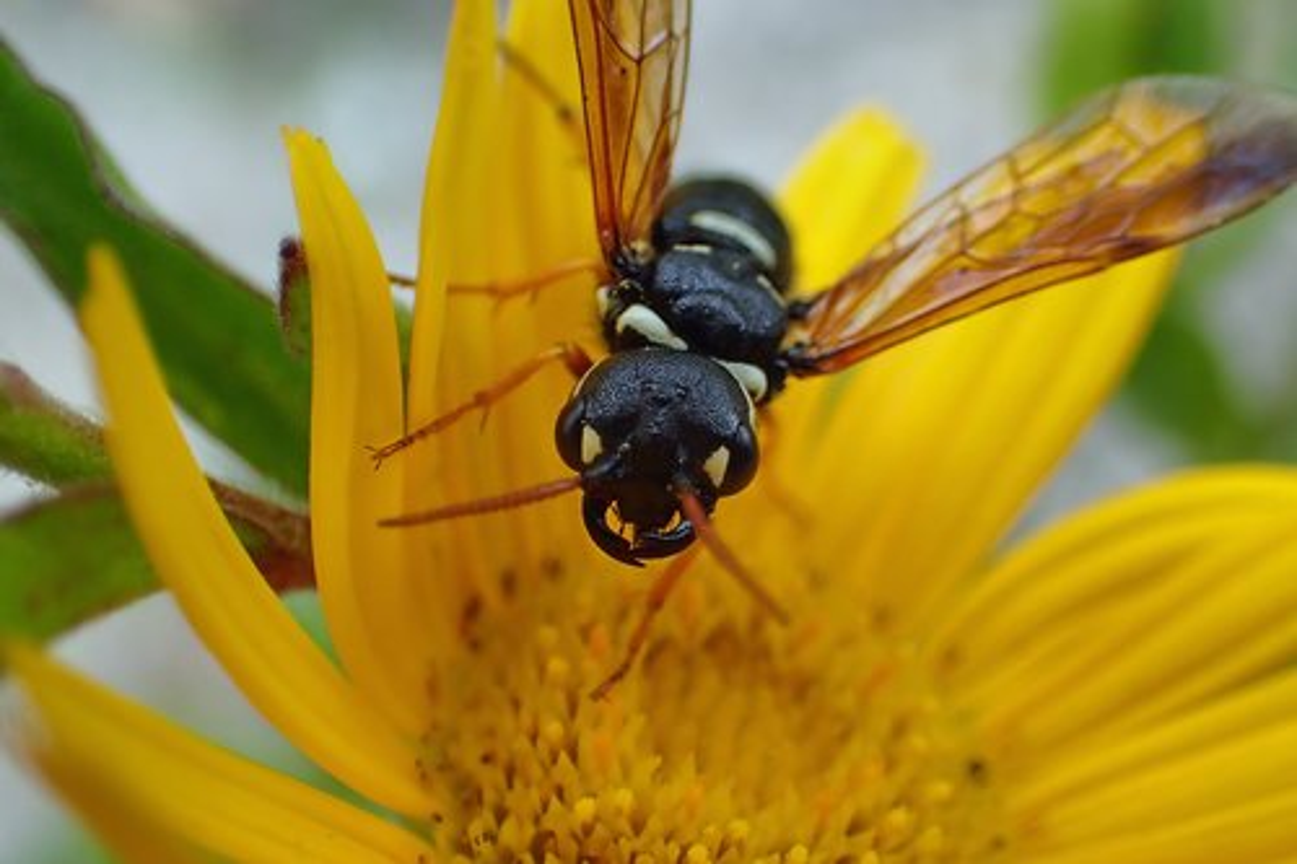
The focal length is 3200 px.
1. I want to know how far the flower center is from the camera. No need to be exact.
It's 7 cm away.
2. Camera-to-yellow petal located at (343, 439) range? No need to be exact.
6 cm or so.
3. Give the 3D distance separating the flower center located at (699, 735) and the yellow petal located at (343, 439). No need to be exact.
Around 1 cm, point to point.
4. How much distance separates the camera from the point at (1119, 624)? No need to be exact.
About 7 cm.
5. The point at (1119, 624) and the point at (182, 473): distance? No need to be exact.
That's roughly 3 cm.
